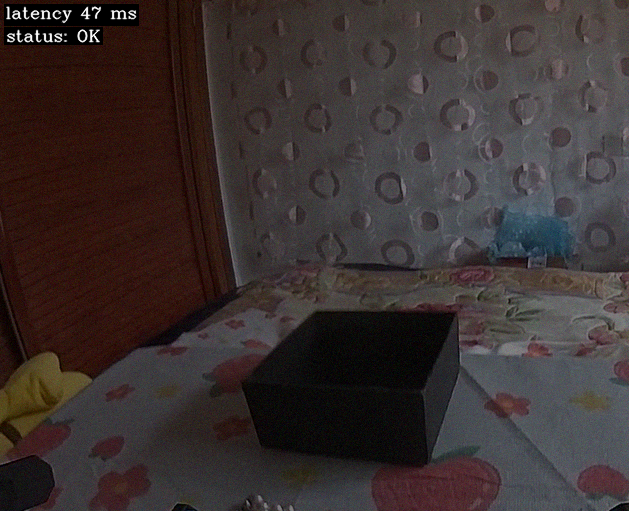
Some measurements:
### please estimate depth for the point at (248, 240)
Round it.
~2.6 metres.

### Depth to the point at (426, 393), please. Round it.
~0.3 metres.

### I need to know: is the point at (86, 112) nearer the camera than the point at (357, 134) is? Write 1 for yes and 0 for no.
1

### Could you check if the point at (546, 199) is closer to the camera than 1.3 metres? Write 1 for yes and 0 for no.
0

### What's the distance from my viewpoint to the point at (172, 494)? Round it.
~0.3 metres.

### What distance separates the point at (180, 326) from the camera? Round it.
~1.3 metres.

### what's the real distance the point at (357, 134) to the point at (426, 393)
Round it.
~2.1 metres.

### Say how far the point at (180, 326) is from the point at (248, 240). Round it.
~1.3 metres.

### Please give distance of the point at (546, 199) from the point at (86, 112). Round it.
~1.8 metres.

